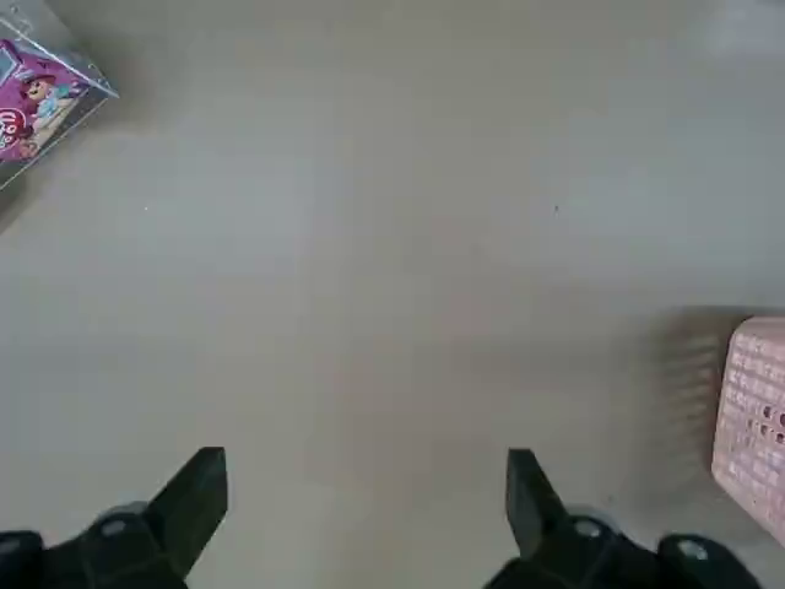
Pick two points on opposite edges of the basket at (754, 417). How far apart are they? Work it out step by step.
Real size ≈ 22.8 cm
Opposite edges: (747, 319), (747, 512)
Size in pixels = 512 - 319 = 193 px
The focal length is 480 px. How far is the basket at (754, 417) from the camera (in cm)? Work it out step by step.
Depth = focal length * real size / size in pixels = 480 * 22.8 / 193 = 56.7 cm
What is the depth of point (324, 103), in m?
0.571
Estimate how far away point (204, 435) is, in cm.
62.5
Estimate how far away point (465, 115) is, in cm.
57.2
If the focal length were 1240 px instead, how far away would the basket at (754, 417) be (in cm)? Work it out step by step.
Depth = focal length * real size / size in pixels = 1240 * 22.8 / 193 = 146.5 cm
